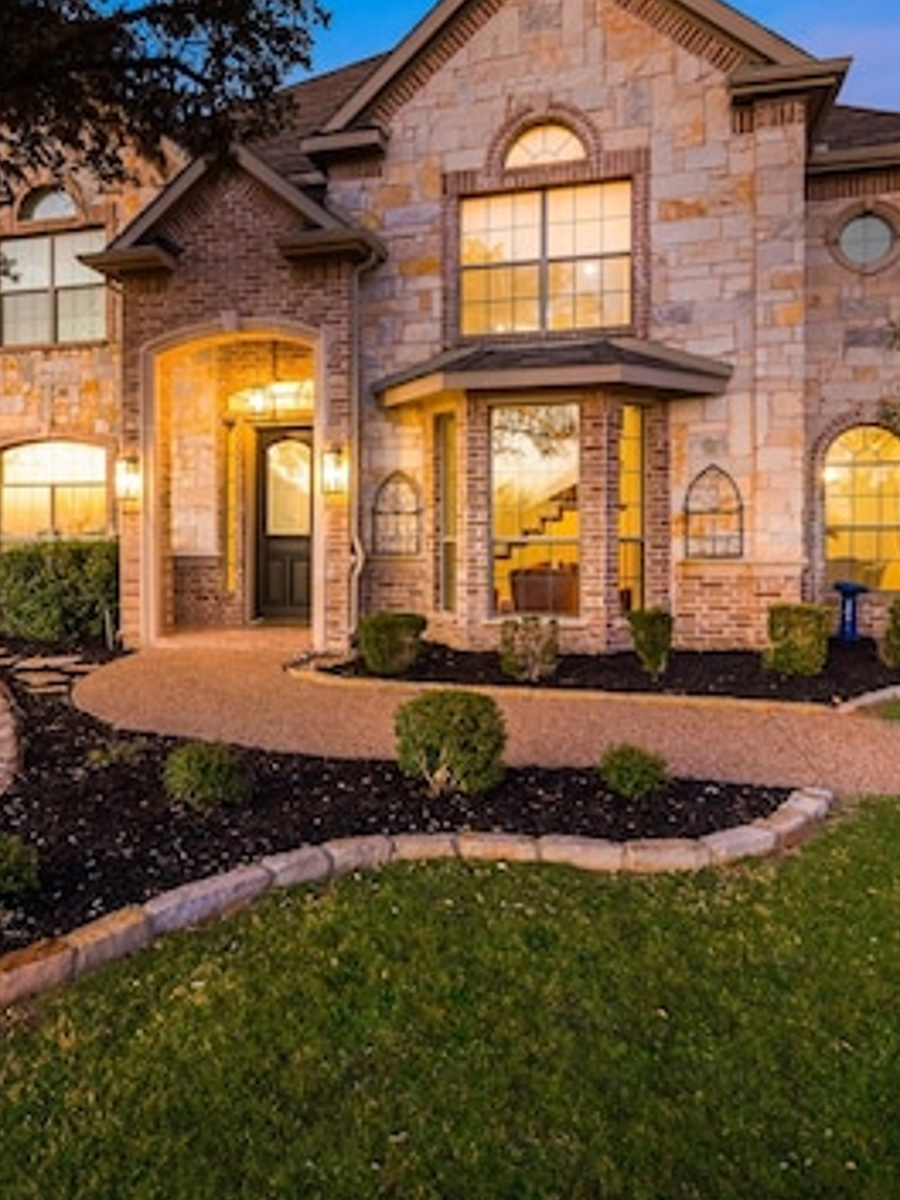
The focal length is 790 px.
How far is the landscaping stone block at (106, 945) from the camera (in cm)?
318.8
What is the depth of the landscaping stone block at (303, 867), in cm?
384.8
